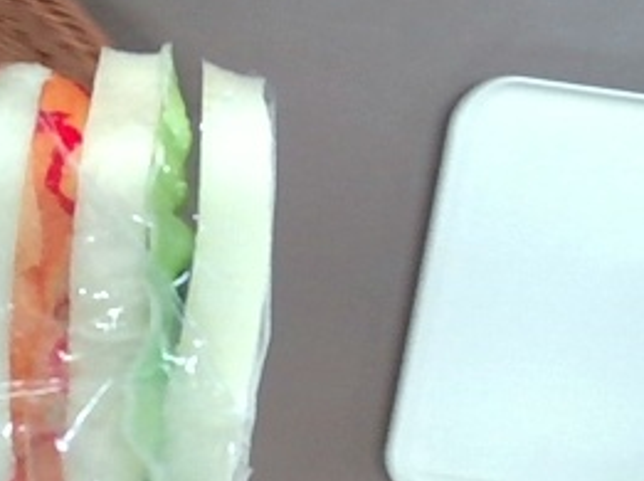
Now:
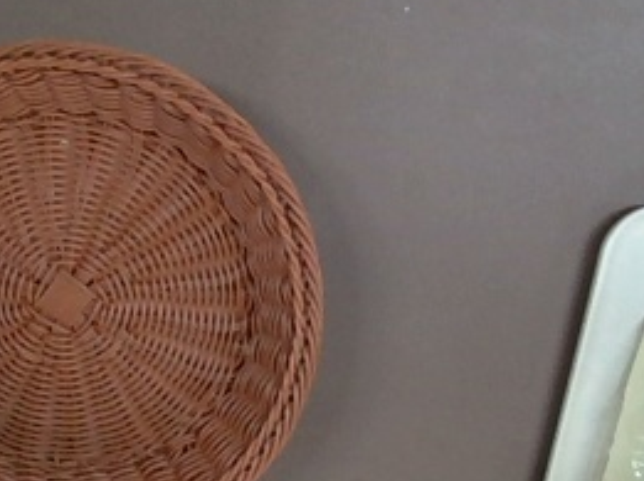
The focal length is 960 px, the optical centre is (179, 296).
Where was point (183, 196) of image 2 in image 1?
hidden
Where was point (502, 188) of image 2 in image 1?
[349, 66]
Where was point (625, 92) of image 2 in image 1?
out of view
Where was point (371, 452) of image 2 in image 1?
hidden
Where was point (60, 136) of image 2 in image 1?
out of view
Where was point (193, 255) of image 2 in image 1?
hidden
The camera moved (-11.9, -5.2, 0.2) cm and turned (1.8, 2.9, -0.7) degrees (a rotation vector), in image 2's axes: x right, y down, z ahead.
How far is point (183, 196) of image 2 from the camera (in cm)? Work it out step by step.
Match in image 1: hidden, so can't triangulate
Depth by eye ≈ 55.9 cm
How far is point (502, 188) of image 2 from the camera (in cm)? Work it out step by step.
Match in image 1: (349, 66)
Lens distortion: small
Without the rotation = (349, 66) rotated by (-1.8, -2.9, 0.7) degrees = (301, 101)
Shift in x = 301 - 502 = -201 px
Pixels from centre = 301 - 179 = 122 px
Depth = (focal length * move right - pixels from centre * move ahead) / shift = (960 * (-11.9) - 122 * 0.2) / (-201) = (-11424 - 24.4) / (-201) = -11448.4 / (-201) = 57.0 cm
